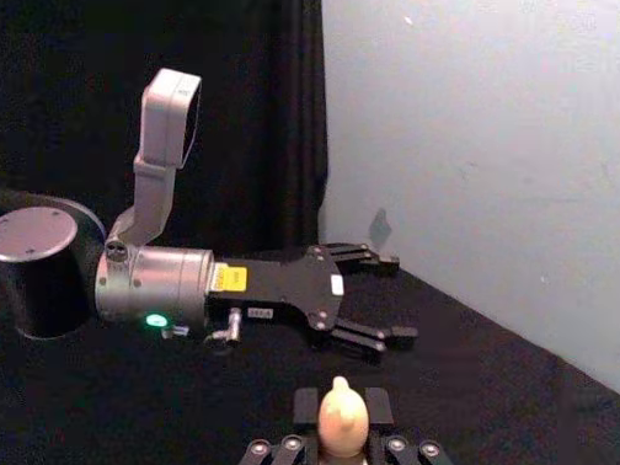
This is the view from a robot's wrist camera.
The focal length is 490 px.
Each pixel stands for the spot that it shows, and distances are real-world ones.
The estimated distance from the spot at pixel x=471, y=276 to the spot at pixel x=273, y=219 is fifty centimetres.
Relative to the camera, the spot at pixel x=273, y=219 is deeper than the spot at pixel x=38, y=261 by seventy-two centimetres.
For the spot at pixel x=356, y=178 versus the spot at pixel x=209, y=283, the deeper object is the spot at pixel x=356, y=178.
When the spot at pixel x=217, y=233 and the spot at pixel x=90, y=404 are compared by camera distance, the farther is the spot at pixel x=217, y=233.
